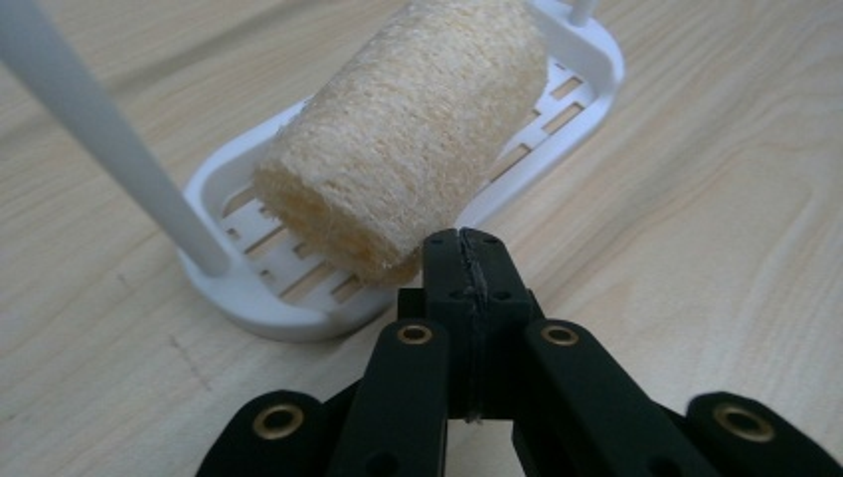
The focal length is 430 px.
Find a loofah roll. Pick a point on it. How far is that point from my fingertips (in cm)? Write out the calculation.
Where the fingertips would meet: at (458, 267), depth ≈ 11.4 cm
Loofah roll: at (370, 173), depth ≈ 9.5 cm
Ahead = object depth − fingertip depth = 9.5 − 11.4 = -1.9 cm
Right of the fingertips ≈ -2.1 cm
Down from the fingertips ≈ -2.2 cm
Straight-line distance = √(ahead² + right² + down²) = √((-1.9)² + (-2.1)² + (-2.2)²) = 3.6 cm
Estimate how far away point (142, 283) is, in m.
0.123
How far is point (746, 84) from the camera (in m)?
0.181
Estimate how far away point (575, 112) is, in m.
0.165
